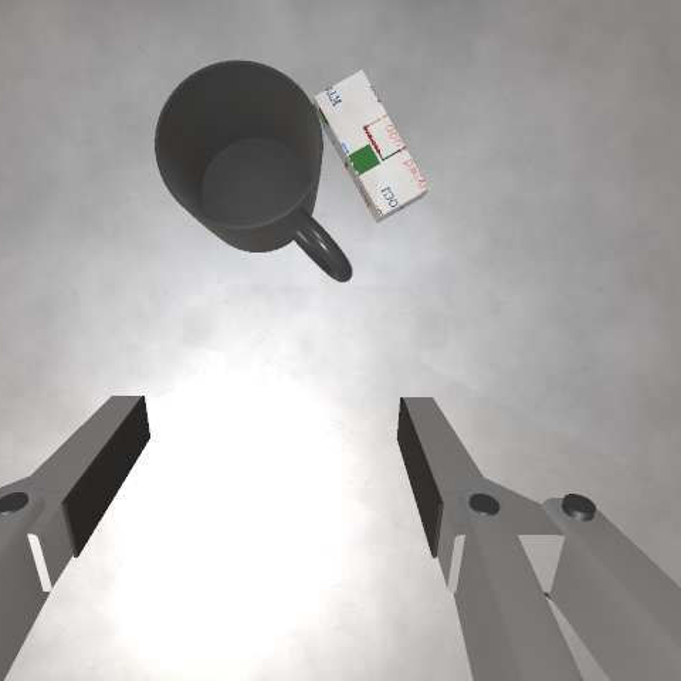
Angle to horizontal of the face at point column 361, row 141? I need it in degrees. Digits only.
0
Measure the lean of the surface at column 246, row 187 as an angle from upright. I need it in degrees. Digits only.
90
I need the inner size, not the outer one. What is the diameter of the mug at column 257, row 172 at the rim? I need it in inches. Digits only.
3
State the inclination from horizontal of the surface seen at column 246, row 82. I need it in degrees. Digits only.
89
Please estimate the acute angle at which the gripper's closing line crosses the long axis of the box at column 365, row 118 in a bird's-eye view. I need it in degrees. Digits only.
60
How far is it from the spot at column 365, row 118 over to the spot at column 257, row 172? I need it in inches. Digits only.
3
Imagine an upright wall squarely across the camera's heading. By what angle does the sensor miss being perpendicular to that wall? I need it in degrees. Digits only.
4
